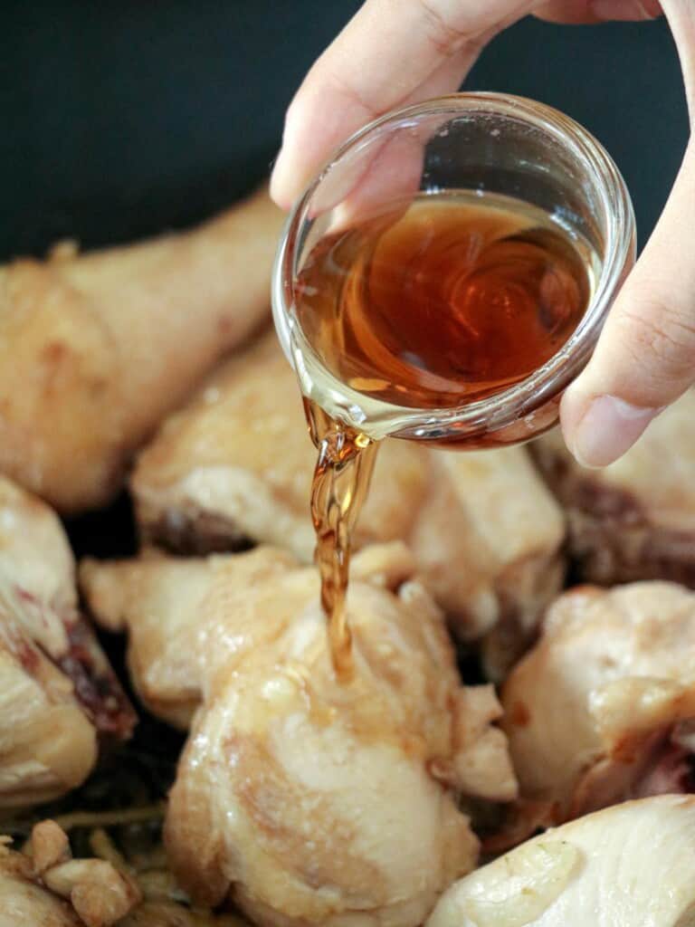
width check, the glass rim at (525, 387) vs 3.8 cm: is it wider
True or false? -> True
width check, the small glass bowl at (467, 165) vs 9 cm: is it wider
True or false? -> False
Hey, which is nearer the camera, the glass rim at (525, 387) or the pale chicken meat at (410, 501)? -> The glass rim is closer.
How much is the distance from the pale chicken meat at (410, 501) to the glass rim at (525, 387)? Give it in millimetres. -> roughly 105 mm
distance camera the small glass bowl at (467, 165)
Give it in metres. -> Approximately 0.329 m.
